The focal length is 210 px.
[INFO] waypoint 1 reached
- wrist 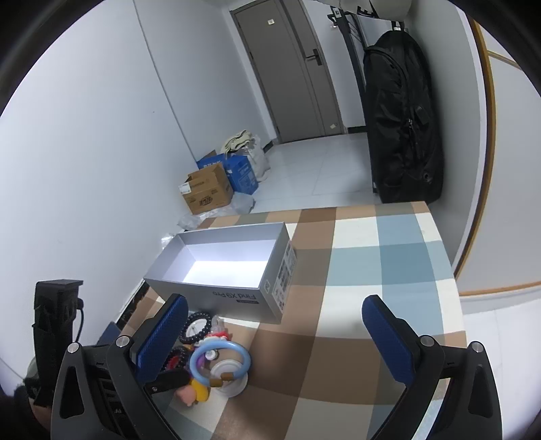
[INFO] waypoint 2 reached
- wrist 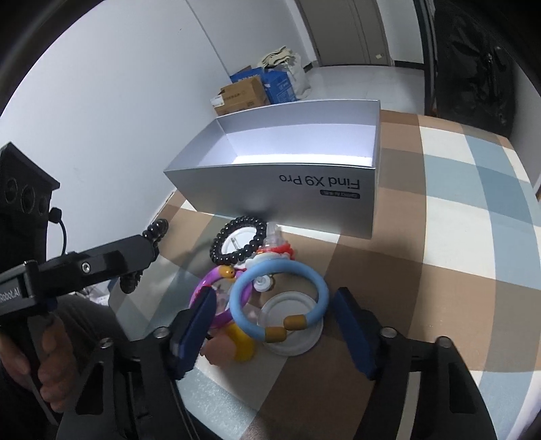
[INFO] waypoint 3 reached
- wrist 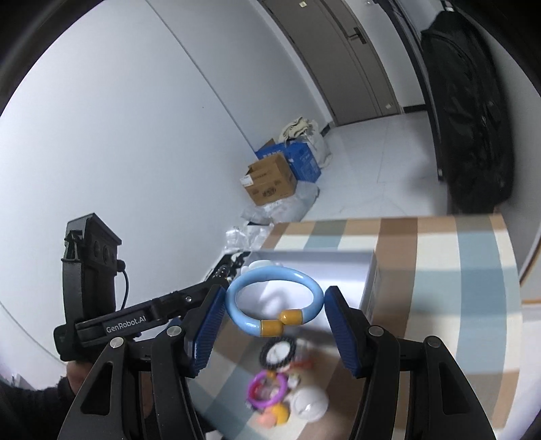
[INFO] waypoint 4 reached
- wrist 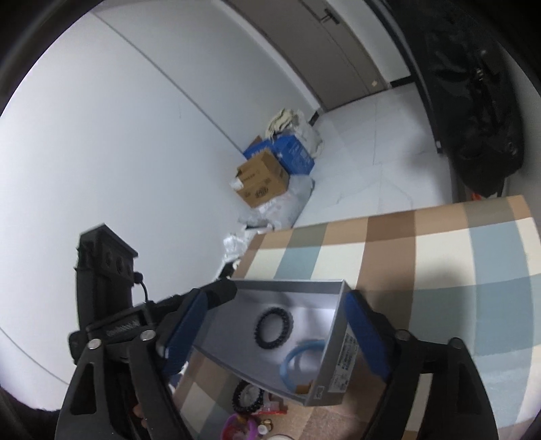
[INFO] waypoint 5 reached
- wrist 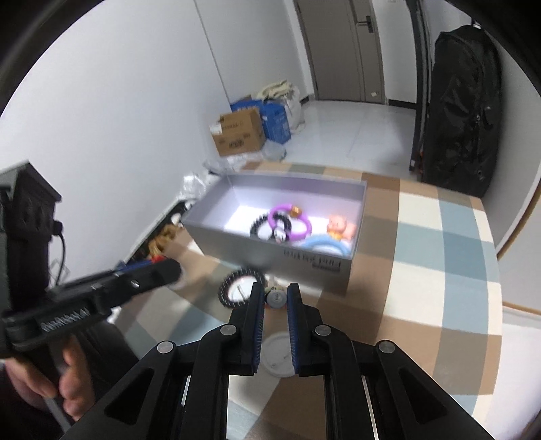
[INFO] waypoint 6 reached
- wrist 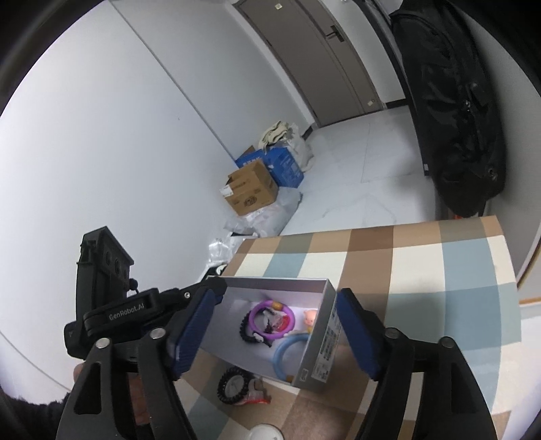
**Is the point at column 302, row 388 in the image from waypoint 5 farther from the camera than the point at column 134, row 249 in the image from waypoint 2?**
yes

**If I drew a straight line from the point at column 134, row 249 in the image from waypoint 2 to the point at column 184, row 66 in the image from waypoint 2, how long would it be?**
119.3 centimetres

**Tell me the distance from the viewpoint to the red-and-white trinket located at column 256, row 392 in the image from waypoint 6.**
16.8 centimetres

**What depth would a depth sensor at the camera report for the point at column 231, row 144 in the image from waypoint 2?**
24.0 centimetres

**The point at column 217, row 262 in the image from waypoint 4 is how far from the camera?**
112.3 centimetres

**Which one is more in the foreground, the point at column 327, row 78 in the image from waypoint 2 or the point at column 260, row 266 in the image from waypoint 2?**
the point at column 260, row 266 in the image from waypoint 2

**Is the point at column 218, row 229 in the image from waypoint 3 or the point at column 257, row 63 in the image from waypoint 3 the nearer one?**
the point at column 218, row 229 in the image from waypoint 3

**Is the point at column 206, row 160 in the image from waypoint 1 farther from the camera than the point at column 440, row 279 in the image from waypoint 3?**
yes

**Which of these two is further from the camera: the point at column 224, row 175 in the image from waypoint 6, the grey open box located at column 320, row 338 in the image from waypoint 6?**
the point at column 224, row 175 in the image from waypoint 6

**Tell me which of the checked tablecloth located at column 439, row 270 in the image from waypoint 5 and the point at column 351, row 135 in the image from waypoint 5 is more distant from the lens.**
the point at column 351, row 135 in the image from waypoint 5

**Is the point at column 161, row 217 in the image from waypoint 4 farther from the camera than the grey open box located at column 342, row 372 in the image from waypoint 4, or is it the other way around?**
the point at column 161, row 217 in the image from waypoint 4

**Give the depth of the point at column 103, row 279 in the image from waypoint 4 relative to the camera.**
12.8 centimetres

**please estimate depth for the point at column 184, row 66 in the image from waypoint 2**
75.7 centimetres

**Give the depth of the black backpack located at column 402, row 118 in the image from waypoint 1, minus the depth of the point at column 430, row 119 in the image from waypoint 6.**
6.1 centimetres

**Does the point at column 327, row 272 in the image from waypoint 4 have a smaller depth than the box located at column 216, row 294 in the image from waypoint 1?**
no

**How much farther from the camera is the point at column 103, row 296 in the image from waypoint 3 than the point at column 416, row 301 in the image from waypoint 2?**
2.7 centimetres

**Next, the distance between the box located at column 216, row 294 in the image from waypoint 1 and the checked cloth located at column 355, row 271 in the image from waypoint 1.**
15.4 centimetres

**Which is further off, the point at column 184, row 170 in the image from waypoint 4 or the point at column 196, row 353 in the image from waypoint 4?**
the point at column 184, row 170 in the image from waypoint 4

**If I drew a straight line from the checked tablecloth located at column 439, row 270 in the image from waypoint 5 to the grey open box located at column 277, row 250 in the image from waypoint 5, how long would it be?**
17.4 centimetres

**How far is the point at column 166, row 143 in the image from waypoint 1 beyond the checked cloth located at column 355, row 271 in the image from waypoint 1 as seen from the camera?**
85.5 centimetres

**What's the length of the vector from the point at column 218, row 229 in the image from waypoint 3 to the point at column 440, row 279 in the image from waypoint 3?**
111.8 centimetres

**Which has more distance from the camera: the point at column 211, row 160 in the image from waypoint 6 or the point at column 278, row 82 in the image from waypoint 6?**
the point at column 278, row 82 in the image from waypoint 6

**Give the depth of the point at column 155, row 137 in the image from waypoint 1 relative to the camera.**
99.5 centimetres

